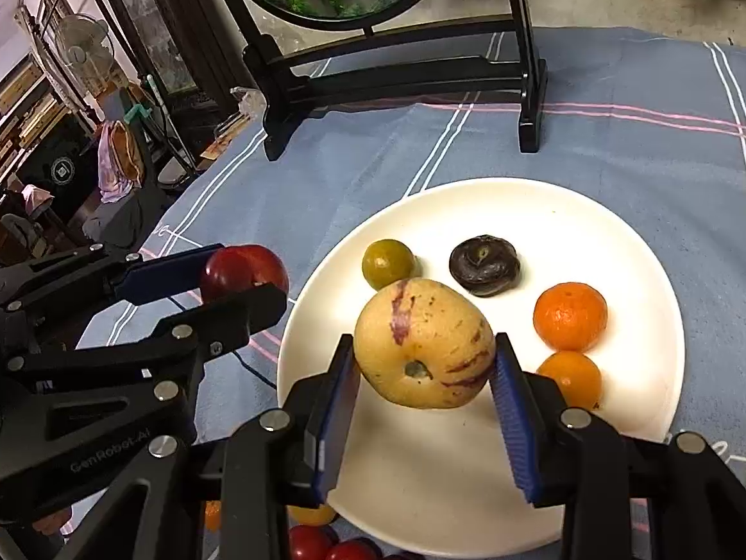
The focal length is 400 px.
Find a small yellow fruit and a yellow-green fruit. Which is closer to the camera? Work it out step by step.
Small yellow fruit: pixel (305, 516), depth ≈ 18.5 cm
Yellow-green fruit: pixel (387, 261), depth ≈ 26.9 cm
Compare the depths: 18.5 < 26.9
Closer to the camera: small yellow fruit
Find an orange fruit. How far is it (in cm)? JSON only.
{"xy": [569, 316], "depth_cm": 20.5}
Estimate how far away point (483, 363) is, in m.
0.102
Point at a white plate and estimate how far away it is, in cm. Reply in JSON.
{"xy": [426, 481], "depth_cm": 20.0}
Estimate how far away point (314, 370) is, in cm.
25.7
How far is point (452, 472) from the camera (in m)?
0.200
